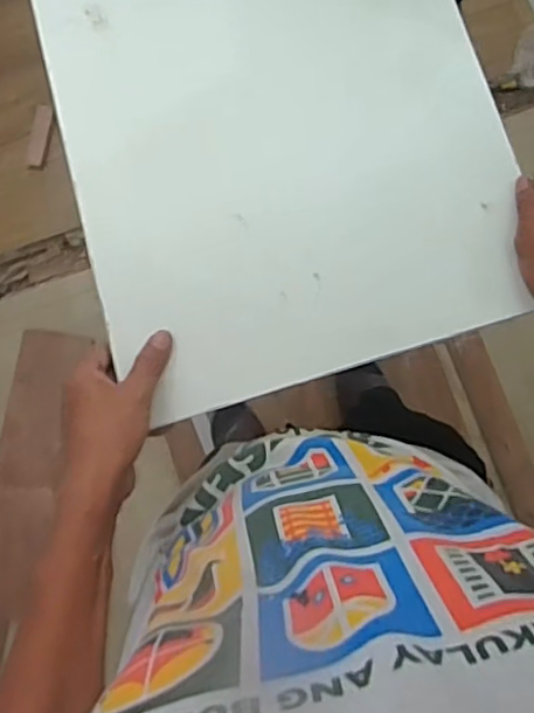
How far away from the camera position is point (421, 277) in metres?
0.587

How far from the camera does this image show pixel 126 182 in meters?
0.564

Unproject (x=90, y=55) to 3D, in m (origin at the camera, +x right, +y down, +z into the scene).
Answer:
(-0.157, -0.269, 0.568)

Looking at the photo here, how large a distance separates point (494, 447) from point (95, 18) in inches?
46.08

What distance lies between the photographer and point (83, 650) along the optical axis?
469 mm

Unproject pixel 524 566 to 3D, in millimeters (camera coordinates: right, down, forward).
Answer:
(123, 95, 344)

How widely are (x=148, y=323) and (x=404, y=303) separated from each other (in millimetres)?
217

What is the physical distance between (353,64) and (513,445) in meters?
1.032

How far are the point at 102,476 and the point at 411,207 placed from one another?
34.0 cm

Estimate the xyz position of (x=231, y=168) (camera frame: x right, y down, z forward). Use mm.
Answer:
(-31, -168, 579)

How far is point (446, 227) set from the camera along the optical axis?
1.947ft

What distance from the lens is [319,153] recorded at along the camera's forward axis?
23.22 inches

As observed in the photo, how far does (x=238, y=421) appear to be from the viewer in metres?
1.469

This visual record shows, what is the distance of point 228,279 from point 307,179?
0.385 feet

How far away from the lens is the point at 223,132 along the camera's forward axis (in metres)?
0.581

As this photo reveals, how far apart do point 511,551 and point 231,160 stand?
0.380 metres

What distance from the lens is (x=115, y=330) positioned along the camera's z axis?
552mm

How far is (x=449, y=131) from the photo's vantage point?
1.962 feet
